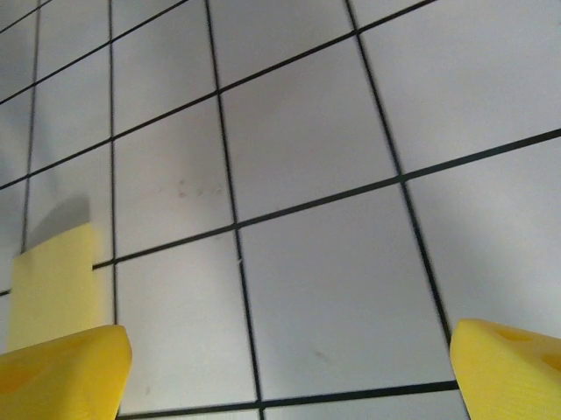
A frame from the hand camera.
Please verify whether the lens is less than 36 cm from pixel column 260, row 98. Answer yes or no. yes
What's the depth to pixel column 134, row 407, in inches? approx. 8.3 in
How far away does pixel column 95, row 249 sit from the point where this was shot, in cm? approx. 25.4 cm
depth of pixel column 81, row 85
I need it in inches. approx. 12.1 in
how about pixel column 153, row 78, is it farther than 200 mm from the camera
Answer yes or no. yes
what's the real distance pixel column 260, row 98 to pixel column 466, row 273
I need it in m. approx. 0.160 m
